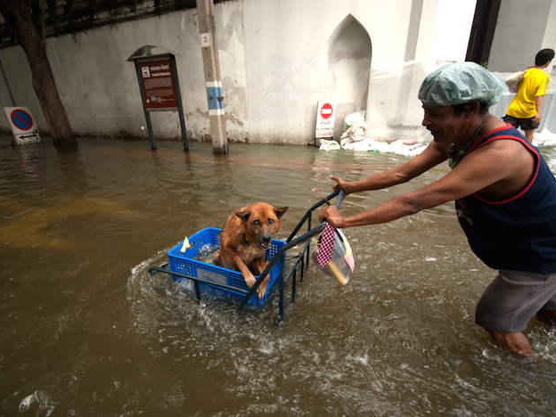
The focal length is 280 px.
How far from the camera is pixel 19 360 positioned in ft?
6.77

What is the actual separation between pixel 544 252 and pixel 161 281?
10.3 ft

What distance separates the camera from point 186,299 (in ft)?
8.94

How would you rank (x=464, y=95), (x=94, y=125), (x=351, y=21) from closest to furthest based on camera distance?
(x=464, y=95) → (x=351, y=21) → (x=94, y=125)

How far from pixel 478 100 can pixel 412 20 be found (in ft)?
30.2

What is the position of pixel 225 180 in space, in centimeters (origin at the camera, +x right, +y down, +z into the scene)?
(-123, -66, 658)

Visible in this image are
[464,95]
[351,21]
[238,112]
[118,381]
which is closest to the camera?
[464,95]

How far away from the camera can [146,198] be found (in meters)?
5.45

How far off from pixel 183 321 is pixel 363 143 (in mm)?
8967

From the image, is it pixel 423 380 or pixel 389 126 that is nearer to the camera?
pixel 423 380

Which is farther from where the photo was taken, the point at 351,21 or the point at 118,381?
the point at 351,21

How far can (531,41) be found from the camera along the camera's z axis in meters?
10.9

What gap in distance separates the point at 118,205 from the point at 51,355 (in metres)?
3.43

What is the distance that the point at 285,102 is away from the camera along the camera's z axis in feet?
36.2

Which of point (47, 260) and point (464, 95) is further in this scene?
point (47, 260)

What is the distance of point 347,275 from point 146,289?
6.77 feet

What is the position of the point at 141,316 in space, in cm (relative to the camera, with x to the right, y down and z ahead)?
(-123, 98, 251)

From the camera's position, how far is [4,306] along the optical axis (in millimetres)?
2602

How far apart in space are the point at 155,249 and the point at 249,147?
322 inches

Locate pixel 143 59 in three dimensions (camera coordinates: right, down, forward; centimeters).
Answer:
(-449, -499, 932)

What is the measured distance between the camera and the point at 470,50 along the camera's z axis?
13.0 m

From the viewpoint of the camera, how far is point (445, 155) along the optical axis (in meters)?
2.24

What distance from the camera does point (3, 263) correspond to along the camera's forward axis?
10.8 ft
